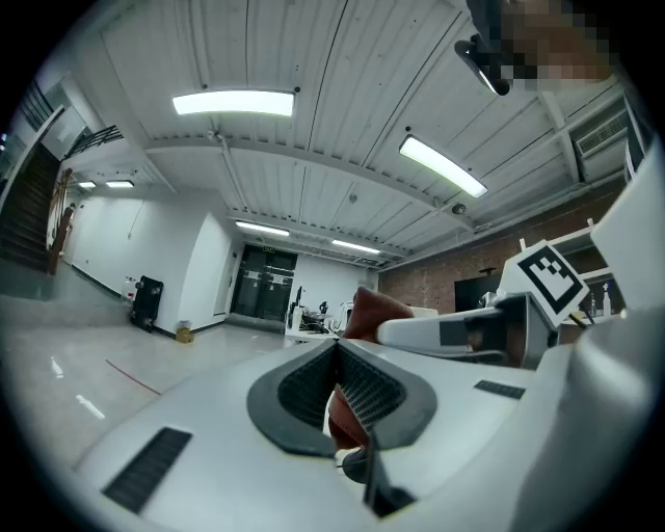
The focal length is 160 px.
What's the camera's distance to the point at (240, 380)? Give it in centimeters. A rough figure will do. Roughly 7 centimeters from the viewpoint.
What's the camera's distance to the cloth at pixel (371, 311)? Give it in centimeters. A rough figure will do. Roughly 15 centimeters from the viewpoint.
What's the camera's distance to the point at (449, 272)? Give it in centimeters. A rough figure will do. Roughly 284 centimeters from the viewpoint.
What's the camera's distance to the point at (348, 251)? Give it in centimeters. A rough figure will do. Roughly 442 centimeters from the viewpoint.
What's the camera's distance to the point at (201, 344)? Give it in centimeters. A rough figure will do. Roughly 206 centimeters from the viewpoint.
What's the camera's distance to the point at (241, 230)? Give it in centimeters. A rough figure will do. Roughly 388 centimeters from the viewpoint.
